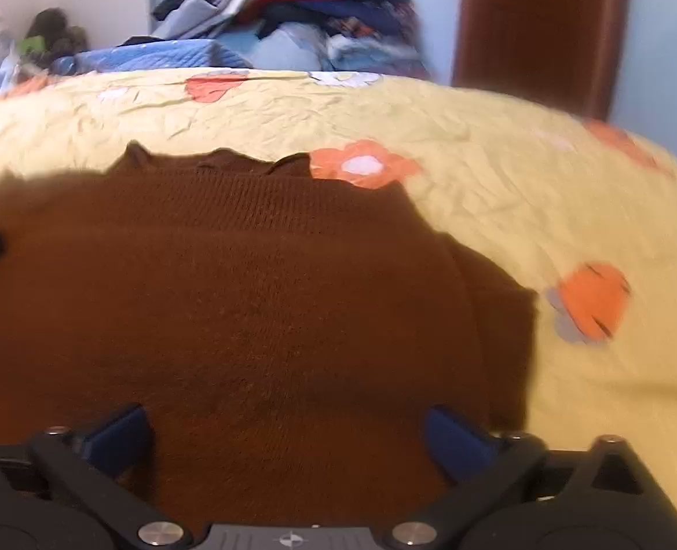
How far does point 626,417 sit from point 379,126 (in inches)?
14.27

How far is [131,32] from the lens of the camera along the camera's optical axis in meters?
2.328

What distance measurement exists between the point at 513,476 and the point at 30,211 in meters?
0.331

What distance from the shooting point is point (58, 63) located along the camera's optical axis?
884 mm

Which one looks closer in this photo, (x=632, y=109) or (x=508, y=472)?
(x=508, y=472)

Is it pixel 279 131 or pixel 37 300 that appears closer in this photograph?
pixel 37 300

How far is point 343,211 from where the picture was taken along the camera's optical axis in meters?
0.266

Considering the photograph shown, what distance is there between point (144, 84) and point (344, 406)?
2.106 ft

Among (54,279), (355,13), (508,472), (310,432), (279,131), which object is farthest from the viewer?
(355,13)

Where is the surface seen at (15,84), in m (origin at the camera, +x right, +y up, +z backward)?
(-0.650, 0.418, -0.648)

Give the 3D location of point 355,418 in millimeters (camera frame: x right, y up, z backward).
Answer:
(6, -47, -137)

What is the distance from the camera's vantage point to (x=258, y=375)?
0.147 metres

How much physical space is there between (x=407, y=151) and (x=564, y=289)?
0.666 ft

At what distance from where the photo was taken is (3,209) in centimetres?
26.1

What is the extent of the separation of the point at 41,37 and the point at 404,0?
7.328 ft

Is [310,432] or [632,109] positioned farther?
[632,109]

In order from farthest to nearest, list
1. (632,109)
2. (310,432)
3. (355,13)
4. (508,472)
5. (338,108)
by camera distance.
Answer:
(355,13) > (632,109) > (338,108) > (310,432) > (508,472)

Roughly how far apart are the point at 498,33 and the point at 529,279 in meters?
2.513

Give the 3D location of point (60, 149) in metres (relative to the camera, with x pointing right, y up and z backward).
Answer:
(-0.291, 0.141, -0.379)

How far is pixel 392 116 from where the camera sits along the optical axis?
1.541 feet

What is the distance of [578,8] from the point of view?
194.6 cm

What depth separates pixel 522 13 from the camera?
203.7 centimetres

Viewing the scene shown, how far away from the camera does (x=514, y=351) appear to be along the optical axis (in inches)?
7.53
